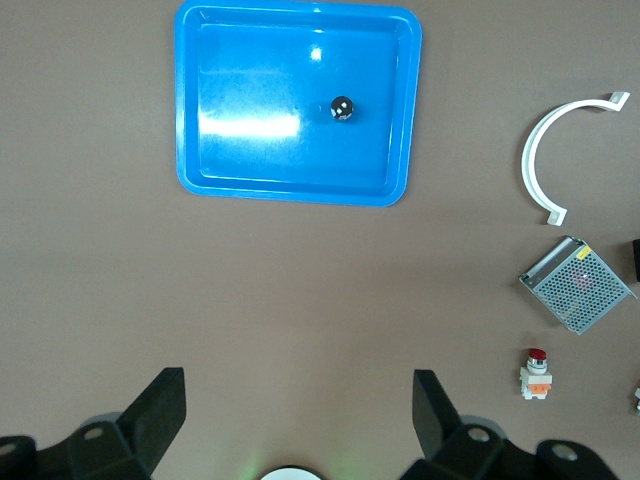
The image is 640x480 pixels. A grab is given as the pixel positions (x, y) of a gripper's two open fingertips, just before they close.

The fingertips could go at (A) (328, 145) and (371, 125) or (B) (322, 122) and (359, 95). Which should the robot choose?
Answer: B

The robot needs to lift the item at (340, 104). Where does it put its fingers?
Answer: [[323, 107], [358, 112]]

